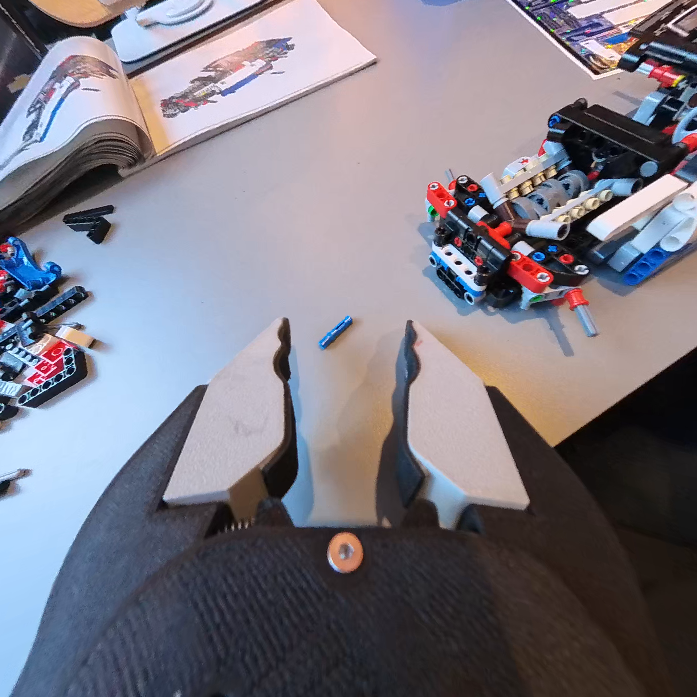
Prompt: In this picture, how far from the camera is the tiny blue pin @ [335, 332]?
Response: The tiny blue pin @ [335, 332] sits about 16.7 centimetres away.

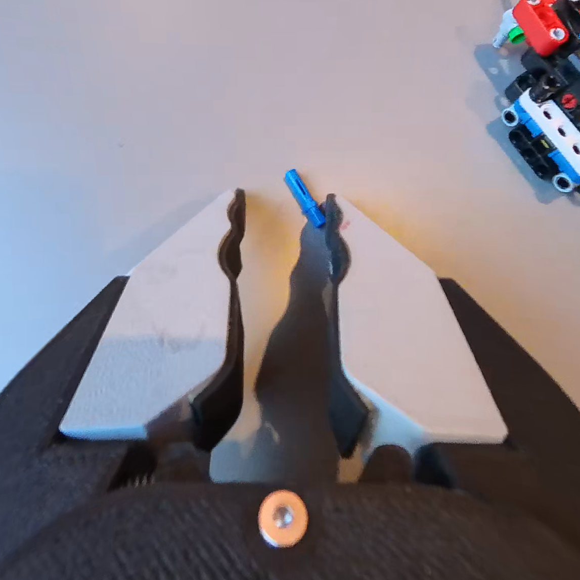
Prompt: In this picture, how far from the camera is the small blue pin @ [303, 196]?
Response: The small blue pin @ [303, 196] sits about 14.8 centimetres away.

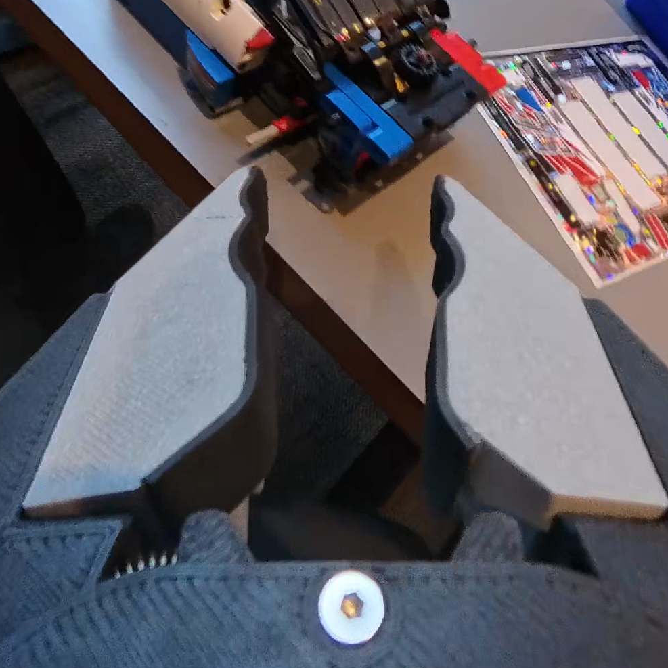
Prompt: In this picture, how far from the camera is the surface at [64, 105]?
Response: The surface at [64, 105] sits about 98.4 centimetres away.

